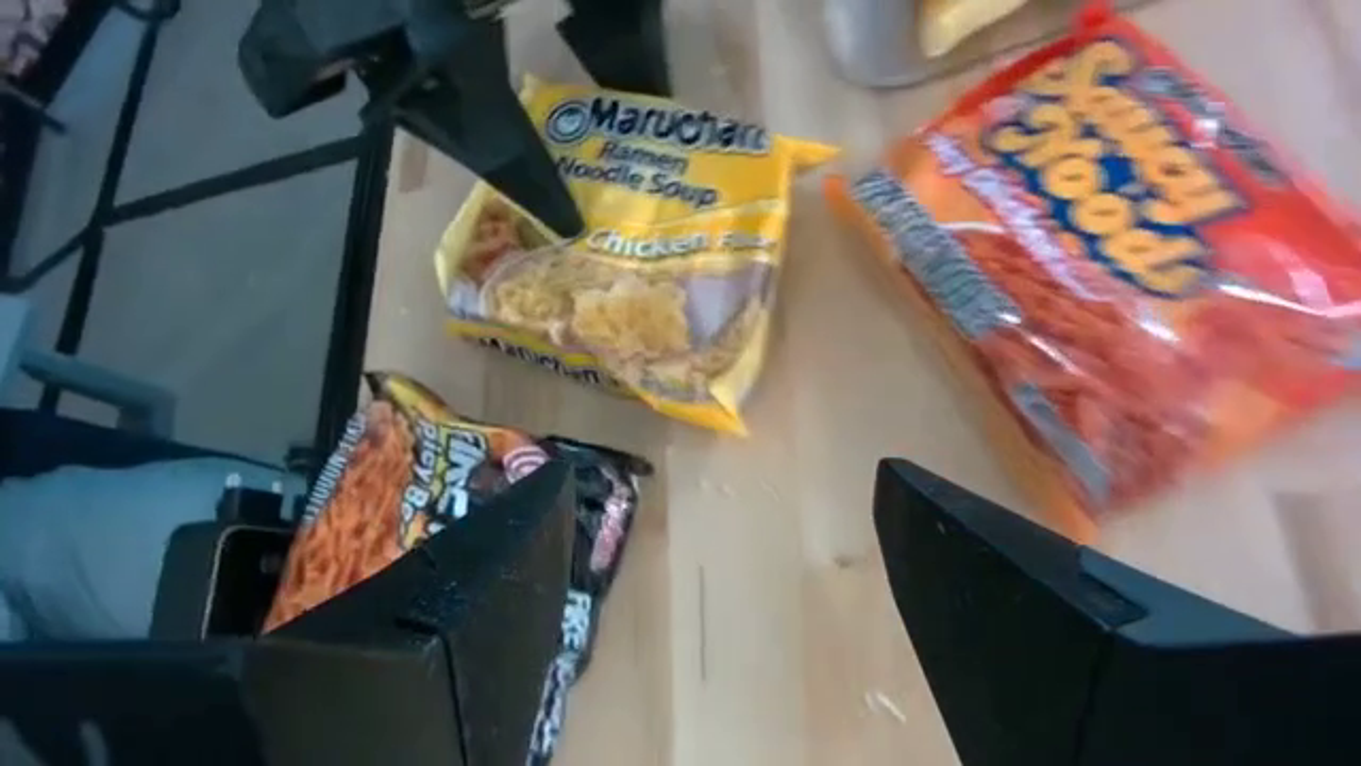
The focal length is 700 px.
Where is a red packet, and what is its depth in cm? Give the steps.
Location: (1106, 254)
Endpoints: (998, 73), (1256, 446)
Apparent span = sqrt((1256 - 998)**2 + (446 - 73)**2) = 454 px
True span ~ 13.2 cm
Depth = focal length * true span / apparent span = 700 * 13.2 / 454 = 20.4 cm
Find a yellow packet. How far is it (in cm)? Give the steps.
Location: (628, 254)
Endpoints: (579, 375), (666, 101)
Apparent span = sqrt((666 - 579)**2 + (375 - 101)**2) = 287 px
True span ~ 10.6 cm
Depth = focal length * true span / apparent span = 700 * 10.6 / 287 = 25.9 cm
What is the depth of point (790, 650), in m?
0.22
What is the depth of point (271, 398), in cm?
145.7
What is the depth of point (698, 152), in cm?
24.8
